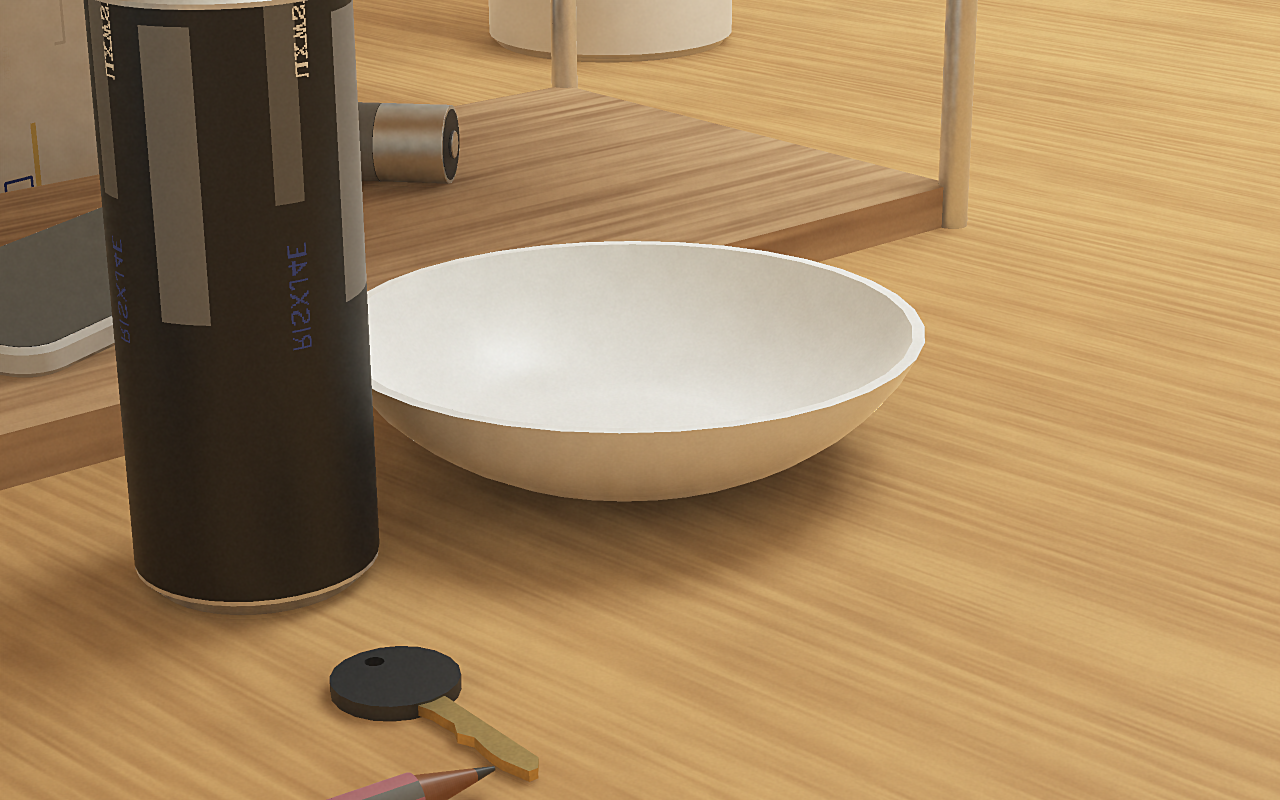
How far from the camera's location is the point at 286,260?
1.478 feet

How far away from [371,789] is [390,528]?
0.437 feet

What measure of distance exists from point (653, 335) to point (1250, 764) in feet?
0.779

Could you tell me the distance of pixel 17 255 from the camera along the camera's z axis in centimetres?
64.9

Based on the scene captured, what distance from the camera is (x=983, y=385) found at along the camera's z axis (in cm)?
60.8

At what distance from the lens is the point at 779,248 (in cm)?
70.1

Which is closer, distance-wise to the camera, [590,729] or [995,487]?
[590,729]

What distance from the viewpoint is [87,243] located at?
0.660m

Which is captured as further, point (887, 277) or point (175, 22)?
point (887, 277)

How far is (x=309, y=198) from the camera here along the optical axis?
0.450 meters

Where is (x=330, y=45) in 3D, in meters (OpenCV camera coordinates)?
(-0.061, -0.070, 0.446)

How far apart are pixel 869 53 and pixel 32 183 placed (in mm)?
399

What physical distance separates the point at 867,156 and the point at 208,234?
43.3cm

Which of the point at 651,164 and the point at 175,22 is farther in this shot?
the point at 651,164

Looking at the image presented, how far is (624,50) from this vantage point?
99.1cm

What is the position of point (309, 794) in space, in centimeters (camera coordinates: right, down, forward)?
(-6.0, 7.1, 40.9)

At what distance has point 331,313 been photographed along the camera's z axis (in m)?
0.462
